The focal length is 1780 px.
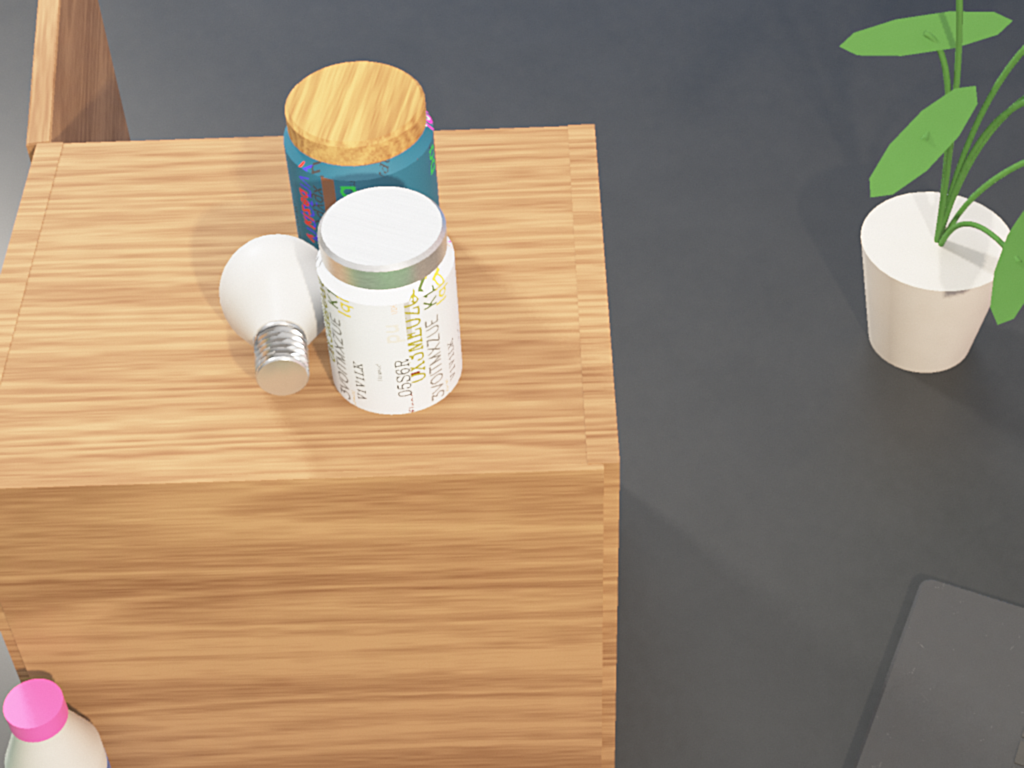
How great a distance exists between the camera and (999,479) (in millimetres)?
1191

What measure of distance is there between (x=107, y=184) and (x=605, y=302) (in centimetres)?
29.1

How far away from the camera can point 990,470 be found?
1.196 meters

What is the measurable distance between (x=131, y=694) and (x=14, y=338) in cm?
20.1

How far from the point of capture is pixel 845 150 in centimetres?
144.0

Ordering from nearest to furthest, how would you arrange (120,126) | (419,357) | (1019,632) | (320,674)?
(419,357), (320,674), (1019,632), (120,126)

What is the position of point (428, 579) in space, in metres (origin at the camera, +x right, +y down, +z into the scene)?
(-0.041, 0.097, 0.881)

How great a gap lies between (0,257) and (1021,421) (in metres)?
0.774

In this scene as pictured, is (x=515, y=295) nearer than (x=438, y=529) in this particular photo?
No

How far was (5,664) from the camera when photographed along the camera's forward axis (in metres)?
1.111

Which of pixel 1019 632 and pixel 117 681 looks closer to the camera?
pixel 117 681

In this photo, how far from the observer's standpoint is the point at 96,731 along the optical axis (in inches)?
37.20

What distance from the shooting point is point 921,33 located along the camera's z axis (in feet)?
3.696

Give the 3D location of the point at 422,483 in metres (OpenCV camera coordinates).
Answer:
(-0.042, 0.046, 0.830)

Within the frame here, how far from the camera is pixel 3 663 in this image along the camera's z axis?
3.645 feet

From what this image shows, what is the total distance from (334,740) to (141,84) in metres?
0.749

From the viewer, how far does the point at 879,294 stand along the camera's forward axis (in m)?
1.224

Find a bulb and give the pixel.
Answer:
(275, 308)
